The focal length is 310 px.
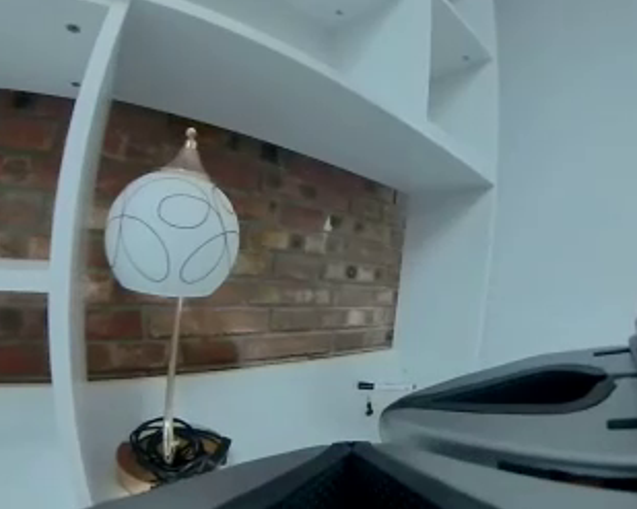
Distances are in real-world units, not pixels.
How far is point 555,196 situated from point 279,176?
0.568m

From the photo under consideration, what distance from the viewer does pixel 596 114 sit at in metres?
0.461

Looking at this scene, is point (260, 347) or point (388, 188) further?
point (388, 188)

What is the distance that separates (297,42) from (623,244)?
2.417 ft

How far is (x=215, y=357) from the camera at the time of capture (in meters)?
0.581

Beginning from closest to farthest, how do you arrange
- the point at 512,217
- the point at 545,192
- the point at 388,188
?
the point at 545,192 < the point at 512,217 < the point at 388,188

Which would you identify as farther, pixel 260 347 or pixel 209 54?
pixel 260 347

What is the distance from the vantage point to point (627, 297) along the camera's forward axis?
0.396m

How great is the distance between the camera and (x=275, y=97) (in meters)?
0.405

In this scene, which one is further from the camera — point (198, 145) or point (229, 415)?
point (198, 145)

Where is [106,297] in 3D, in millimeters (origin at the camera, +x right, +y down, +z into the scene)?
(-356, 65, 470)

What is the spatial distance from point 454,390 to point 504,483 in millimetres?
59

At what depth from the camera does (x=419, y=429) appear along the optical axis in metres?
0.097

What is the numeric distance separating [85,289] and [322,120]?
0.462m

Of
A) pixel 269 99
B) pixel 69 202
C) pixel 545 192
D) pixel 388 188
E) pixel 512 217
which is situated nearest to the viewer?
pixel 69 202

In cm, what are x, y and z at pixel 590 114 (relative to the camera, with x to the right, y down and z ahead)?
(53.0, -29.7, 47.0)

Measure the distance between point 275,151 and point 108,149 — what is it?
31.7 centimetres

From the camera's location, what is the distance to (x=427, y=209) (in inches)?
29.74

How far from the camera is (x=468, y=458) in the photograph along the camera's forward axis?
0.078 metres

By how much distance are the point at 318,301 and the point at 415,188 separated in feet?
1.209

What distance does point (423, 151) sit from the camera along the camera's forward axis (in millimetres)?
521

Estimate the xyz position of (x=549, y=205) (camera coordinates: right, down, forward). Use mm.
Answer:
(457, -109, 530)

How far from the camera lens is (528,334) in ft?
1.742
